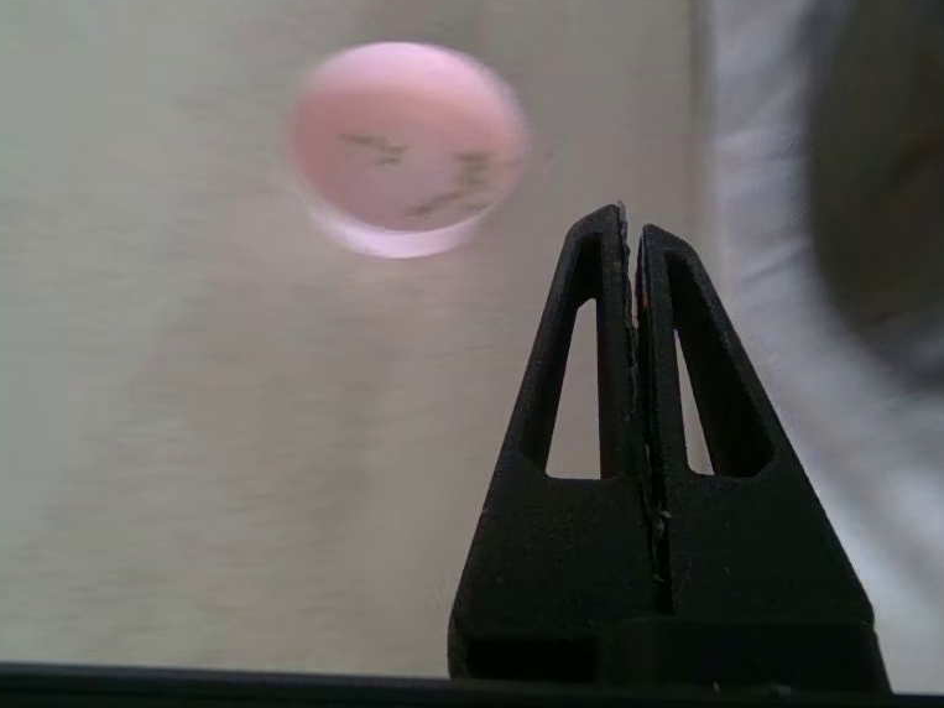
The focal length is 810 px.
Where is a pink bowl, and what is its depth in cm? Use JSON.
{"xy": [408, 134], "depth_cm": 45.6}
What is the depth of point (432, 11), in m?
0.516
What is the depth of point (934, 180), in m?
0.377
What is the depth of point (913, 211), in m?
0.393
